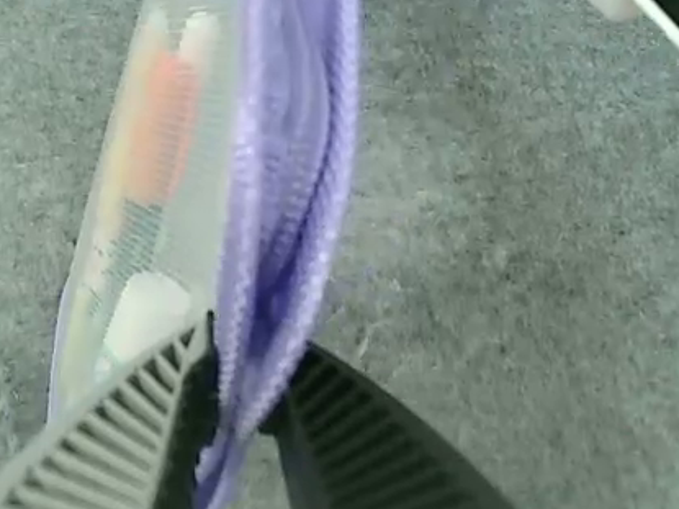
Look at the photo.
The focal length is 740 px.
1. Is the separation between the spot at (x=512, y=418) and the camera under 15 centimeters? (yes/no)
No.
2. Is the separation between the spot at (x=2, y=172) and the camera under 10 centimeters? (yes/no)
No.
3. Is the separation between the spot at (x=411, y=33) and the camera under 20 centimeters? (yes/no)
No.
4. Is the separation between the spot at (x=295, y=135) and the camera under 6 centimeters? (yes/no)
No.
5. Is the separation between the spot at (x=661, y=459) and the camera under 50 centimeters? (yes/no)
Yes.
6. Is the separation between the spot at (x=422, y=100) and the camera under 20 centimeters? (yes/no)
No.
